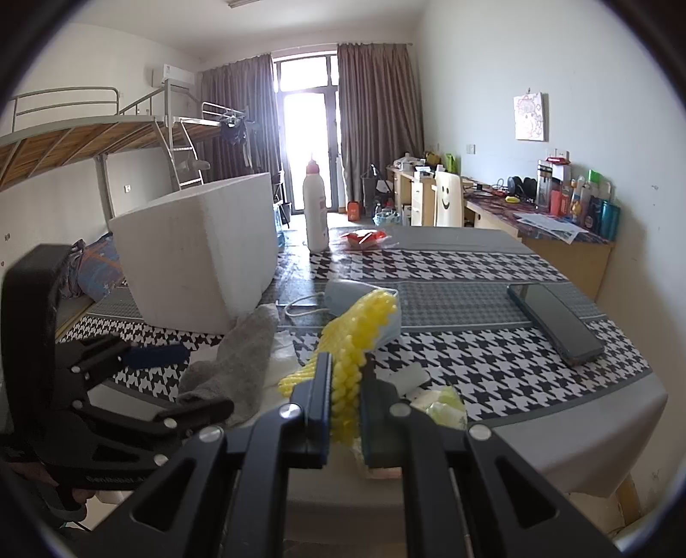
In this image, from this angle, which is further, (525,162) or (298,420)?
(525,162)

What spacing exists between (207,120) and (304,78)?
190.8cm

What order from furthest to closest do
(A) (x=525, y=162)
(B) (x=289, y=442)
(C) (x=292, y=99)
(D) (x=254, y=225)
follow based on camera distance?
(C) (x=292, y=99) > (A) (x=525, y=162) > (D) (x=254, y=225) > (B) (x=289, y=442)

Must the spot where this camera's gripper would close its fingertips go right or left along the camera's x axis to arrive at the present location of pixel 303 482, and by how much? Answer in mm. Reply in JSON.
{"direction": "left", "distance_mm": 28}

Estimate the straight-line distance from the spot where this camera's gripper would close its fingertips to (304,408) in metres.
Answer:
0.053

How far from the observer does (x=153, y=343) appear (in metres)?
0.267

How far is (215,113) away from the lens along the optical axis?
83.33 inches

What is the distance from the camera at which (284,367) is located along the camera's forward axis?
23.0 centimetres

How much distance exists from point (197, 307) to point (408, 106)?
3983 mm

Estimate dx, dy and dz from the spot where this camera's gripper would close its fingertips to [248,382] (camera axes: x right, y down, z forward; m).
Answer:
(-0.081, 0.039, 0.073)

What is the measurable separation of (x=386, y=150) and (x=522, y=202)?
2838 mm

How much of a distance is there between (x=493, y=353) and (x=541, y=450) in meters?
0.117

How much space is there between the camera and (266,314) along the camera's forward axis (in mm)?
248

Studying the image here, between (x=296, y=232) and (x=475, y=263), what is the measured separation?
40.8 centimetres

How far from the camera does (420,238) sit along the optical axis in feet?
1.748

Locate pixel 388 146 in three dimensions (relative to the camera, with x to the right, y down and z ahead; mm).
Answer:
(640, -2089, 3323)

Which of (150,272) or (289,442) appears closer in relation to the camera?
(289,442)

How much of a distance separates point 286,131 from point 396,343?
4077 millimetres

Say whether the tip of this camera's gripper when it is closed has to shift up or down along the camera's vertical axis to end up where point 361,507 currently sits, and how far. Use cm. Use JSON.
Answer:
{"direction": "down", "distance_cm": 9.7}

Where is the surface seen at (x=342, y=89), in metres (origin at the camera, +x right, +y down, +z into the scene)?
(-0.011, -2.895, 2.927)

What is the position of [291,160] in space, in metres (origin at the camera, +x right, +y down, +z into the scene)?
(-0.787, -2.001, 3.595)

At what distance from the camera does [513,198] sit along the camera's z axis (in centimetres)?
99.2

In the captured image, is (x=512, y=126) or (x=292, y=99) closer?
(x=512, y=126)

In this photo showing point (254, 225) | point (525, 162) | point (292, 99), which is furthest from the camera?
point (292, 99)

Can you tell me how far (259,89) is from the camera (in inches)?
113.40

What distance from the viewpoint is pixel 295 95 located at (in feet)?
10.128

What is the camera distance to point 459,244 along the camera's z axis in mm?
504
